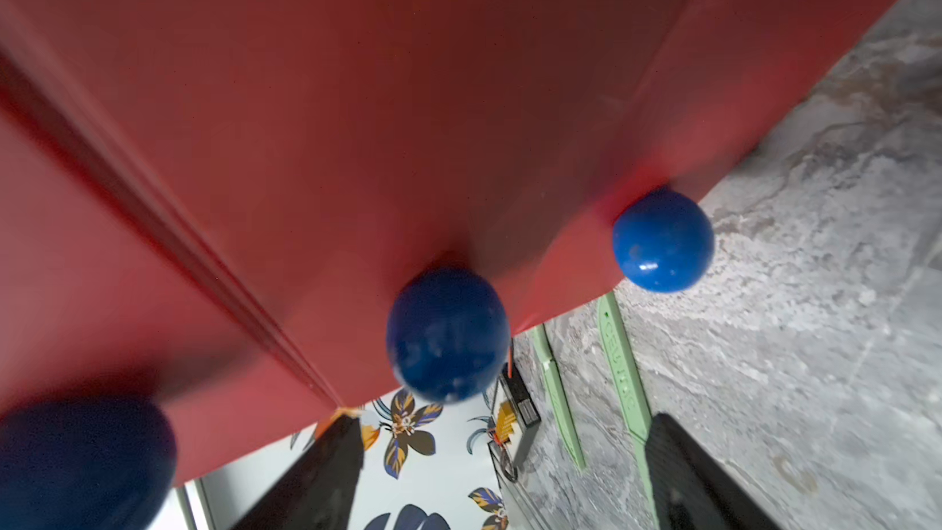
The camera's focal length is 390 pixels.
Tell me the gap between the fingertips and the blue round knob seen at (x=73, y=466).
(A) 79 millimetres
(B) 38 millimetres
A
